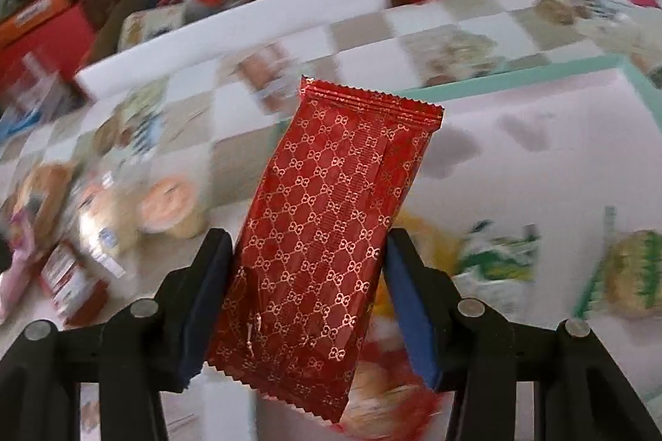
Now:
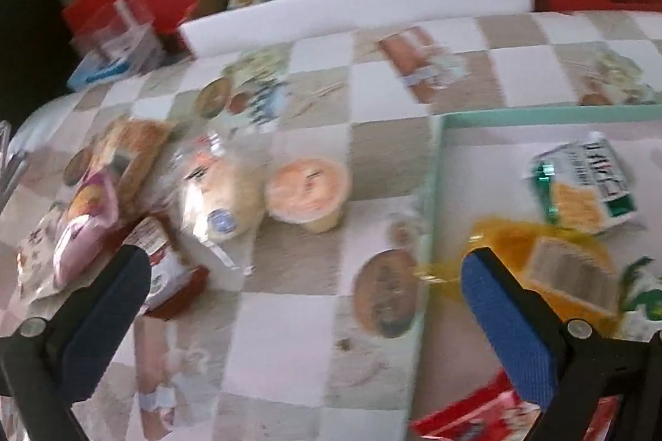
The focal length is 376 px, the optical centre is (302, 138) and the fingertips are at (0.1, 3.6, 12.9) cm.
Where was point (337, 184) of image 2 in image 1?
[189, 195]
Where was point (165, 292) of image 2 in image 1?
[75, 304]
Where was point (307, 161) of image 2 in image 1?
[167, 179]
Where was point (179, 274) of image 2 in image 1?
[83, 288]
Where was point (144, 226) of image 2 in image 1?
[57, 253]
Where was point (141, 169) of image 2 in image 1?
[53, 206]
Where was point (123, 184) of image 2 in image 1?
[39, 221]
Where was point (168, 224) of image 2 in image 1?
[74, 248]
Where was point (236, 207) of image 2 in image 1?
[117, 225]
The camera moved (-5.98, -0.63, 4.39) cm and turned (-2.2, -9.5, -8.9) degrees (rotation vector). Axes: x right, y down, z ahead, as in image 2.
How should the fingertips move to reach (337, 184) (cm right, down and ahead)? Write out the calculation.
Match in image 1: (189, 195)
Lens distortion: too large to triangulate
Depth ≈ 20.9 cm
Right of the camera = (x − centre x) × depth / focal length = (337 − 302) × 20.9 / 376 = 1.9 cm
Down from the camera = (y − centre y) × depth / focal length = (184 − 138) × 20.9 / 376 = 2.6 cm
Offset = (right, down, depth) − fingertips = (1.9, 2.6, 20.9) − (0.1, 3.6, 12.9) = (1.8, -1.0, 8.0) cm
If I closed now, would that point be between the fingertips? no
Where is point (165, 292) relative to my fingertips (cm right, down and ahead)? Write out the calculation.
Match in image 1: (75, 304)
Lens distortion: too large to triangulate
Depth ≈ 20.5 cm
Right of the camera ≈ -8.3 cm
Down from the camera ≈ 9.4 cm
Offset = (right, down, depth) − fingertips = (-8.3, 9.4, 20.5) − (0.1, 3.6, 12.9) = (-8.4, 5.8, 7.6) cm
If I closed now, would that point be between the fingertips? no
